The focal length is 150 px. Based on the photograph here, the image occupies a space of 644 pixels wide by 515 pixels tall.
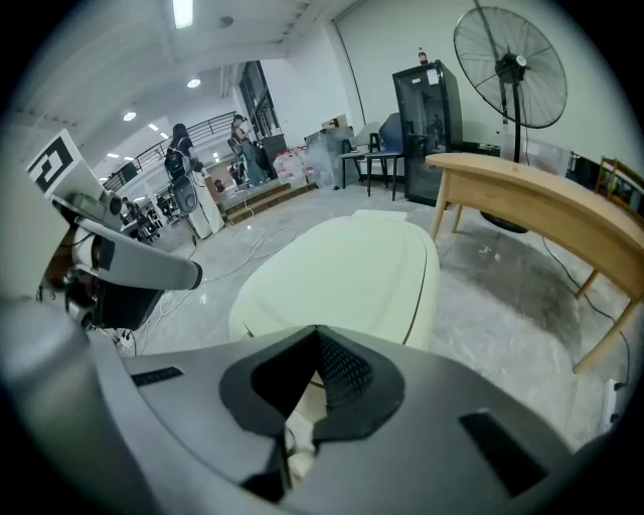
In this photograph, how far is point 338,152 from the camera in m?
1.754

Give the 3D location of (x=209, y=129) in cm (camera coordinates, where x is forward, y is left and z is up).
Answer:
(452.6, 466.1, 536.5)

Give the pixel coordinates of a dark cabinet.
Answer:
[428, 96]

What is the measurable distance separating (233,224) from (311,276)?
218.7cm

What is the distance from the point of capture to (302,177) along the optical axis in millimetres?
2271

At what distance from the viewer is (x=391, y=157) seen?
3.543 ft

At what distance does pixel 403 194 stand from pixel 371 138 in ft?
2.236

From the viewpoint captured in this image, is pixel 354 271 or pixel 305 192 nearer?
pixel 354 271

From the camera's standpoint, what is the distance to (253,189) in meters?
2.591

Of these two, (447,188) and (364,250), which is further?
(447,188)

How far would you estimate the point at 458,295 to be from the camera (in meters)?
0.460

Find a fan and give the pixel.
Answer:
(508, 61)

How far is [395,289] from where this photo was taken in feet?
0.417

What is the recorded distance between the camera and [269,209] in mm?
2023

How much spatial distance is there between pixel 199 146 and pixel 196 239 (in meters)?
6.082

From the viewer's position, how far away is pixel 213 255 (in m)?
1.313

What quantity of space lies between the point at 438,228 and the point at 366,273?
56.3 cm

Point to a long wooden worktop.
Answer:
(533, 202)

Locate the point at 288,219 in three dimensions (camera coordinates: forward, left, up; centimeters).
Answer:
(151.1, 31.2, 35.5)

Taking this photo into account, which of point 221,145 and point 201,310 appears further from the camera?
point 221,145
